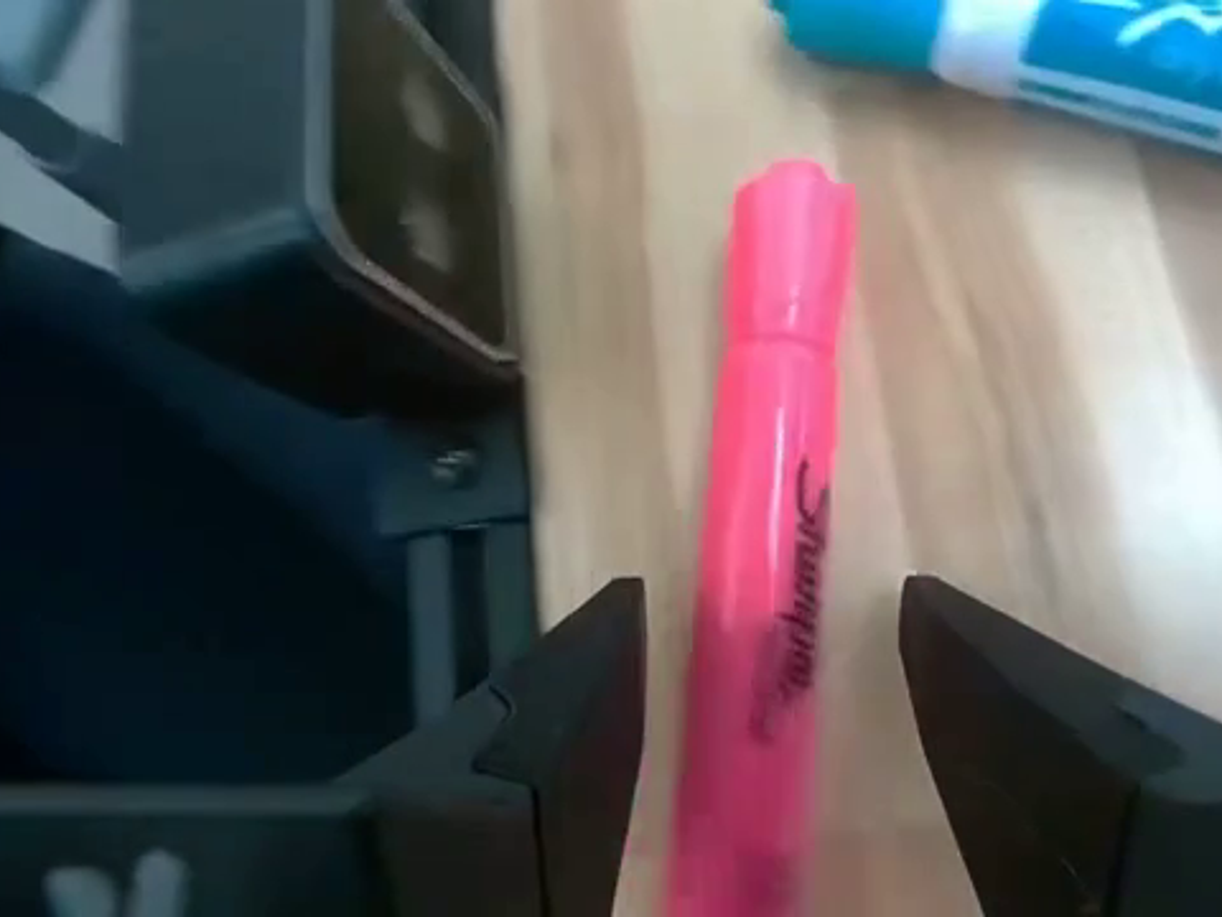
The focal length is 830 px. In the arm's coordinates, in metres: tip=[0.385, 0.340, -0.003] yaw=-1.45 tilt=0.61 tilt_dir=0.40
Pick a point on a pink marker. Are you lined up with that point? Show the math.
Pink marker: pixel (767, 533)
Spot straight below the gripper: (778, 606)
Offset right in the image: about -0.001 m
Offset up in the image: about 0.009 m
Image right, in the arm's axes = (cos(yaw), sin(yaw)) = (cos(-1.45), sin(-1.45)) = (0.121, -0.993)
Image up, in the arm's axes = (-sin(yaw), cos(yaw)) = (0.993, 0.121)
Move = offset right * image right + offset up * image up = -0.001 * (0.121, -0.993) + 0.009 * (0.993, 0.121) = (0.009, 0.002) m
New position = tip + move = (0.385, 0.340) + (0.009, 0.002) = (0.394, 0.342) m
Length of the move = sqrt(0.009^2 + 0.002^2) = 0.009 m
Lined up (within 0.02 m)? 0.009 < 0.02, so yes
